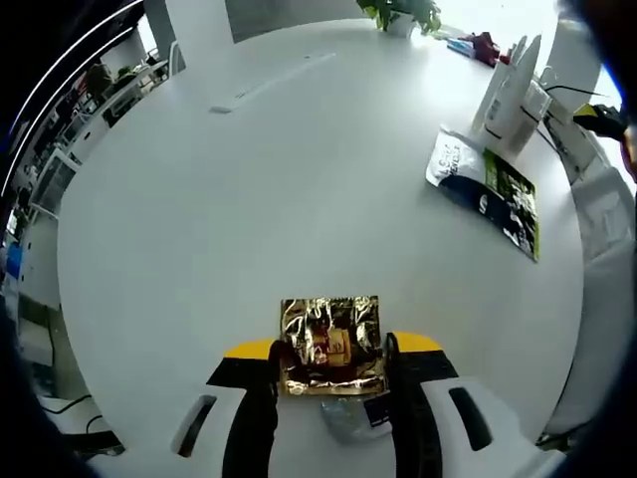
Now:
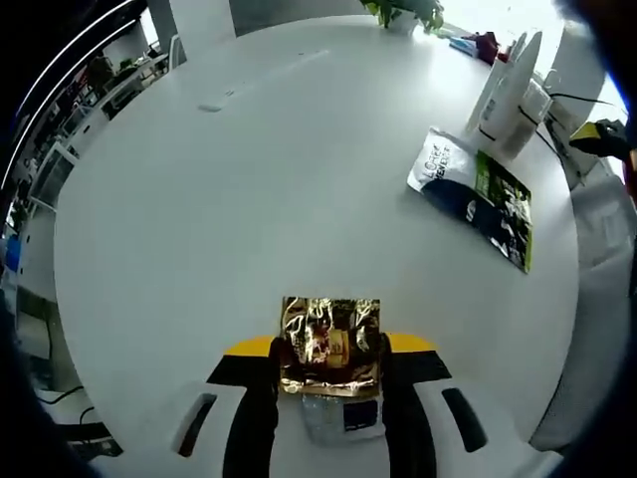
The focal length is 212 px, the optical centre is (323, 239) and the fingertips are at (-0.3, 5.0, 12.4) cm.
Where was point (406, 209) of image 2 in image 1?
[424, 203]
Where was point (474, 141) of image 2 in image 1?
[481, 140]
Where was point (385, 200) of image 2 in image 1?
[399, 197]
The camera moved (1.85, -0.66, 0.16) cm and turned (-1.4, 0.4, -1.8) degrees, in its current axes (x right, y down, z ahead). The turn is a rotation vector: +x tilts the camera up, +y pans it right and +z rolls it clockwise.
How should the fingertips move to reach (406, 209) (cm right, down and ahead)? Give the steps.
Match in image 1: (424, 203)
Lens distortion: too large to triangulate
Estimated depth ≈ 15.7 cm
Right of the camera ≈ 6.5 cm
Down from the camera ≈ -2.3 cm
Offset = (right, down, depth) − fingertips = (6.5, -2.3, 15.7) − (-0.3, 5.0, 12.4) = (6.8, -7.3, 3.3) cm
Would the fingertips close on that exact spot? no
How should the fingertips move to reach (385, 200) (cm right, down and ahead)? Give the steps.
Match in image 1: (399, 197)
Lens distortion: too large to triangulate
Estimated depth ≈ 16.0 cm
Right of the camera ≈ 4.9 cm
Down from the camera ≈ -3.0 cm
Offset = (right, down, depth) − fingertips = (4.9, -3.0, 16.0) − (-0.3, 5.0, 12.4) = (5.2, -8.0, 3.6) cm
Would the fingertips close on that exact spot? no
